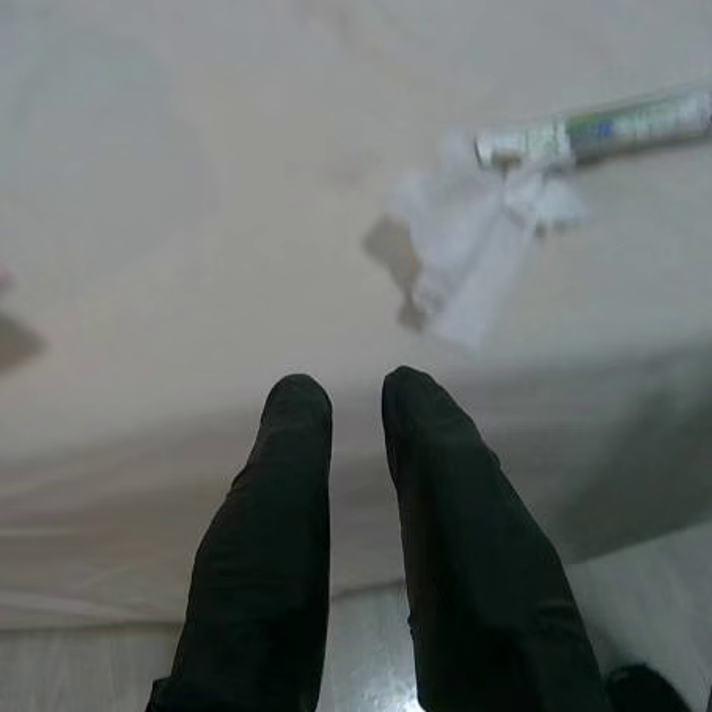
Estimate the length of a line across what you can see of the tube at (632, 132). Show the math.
True size ≈ 2.5 cm
Endpoints: (626, 105), (637, 151)
Apparent size = sqrt((637 - 626)^2 + (151 - 105)^2) = 47 px
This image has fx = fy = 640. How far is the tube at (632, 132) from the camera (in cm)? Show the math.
Depth = focal length * true size / apparent size = 640 * 2.5 / 47 = 34.0 cm
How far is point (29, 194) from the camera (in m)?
0.335
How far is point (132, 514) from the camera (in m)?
0.314
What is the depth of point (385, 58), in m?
0.375
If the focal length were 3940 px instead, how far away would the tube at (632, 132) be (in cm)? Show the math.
Depth = focal length * true size / apparent size = 3940 * 2.5 / 47 = 209.6 cm
